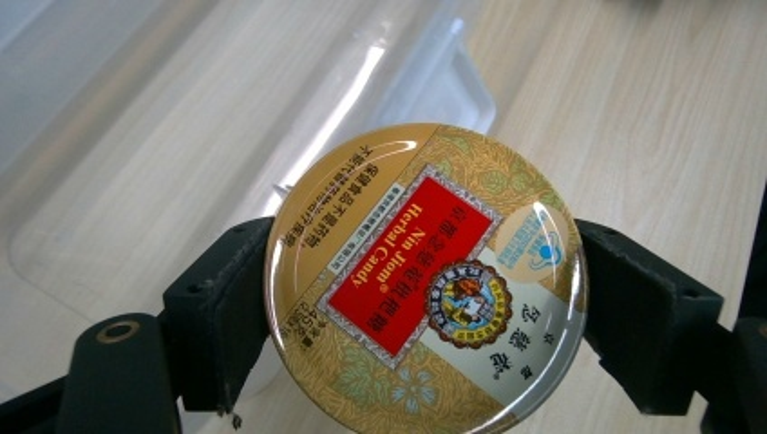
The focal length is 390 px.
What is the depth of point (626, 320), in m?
0.076
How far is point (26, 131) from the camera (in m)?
0.245
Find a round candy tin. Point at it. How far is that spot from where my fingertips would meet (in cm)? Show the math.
Where the fingertips would meet: pixel (417, 243), depth: about 11.4 cm
Round candy tin: pixel (427, 273), depth: about 7.8 cm
Ahead = object depth - fingertip depth = 7.8 - 11.4 = -3.6 cm
Right of the fingertips: about -0.1 cm
Down from the fingertips: about 0.4 cm
Straight-line distance = sqrt(ahead^2 + right^2 + down^2) = sqrt((-3.6)^2 + (-0.1)^2 + 0.4^2) = 3.6 cm
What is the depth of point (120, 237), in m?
0.225
